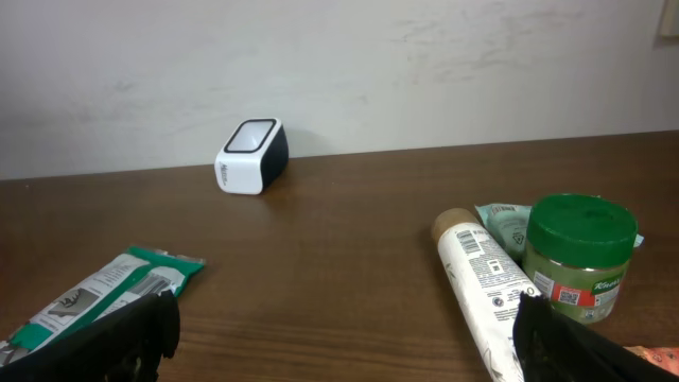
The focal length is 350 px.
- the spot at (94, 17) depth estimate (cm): 60.2
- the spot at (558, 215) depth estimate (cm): 25.6
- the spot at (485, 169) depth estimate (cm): 51.7
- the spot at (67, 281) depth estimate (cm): 42.6
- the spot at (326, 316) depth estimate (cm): 31.7
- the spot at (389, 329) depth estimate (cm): 29.4
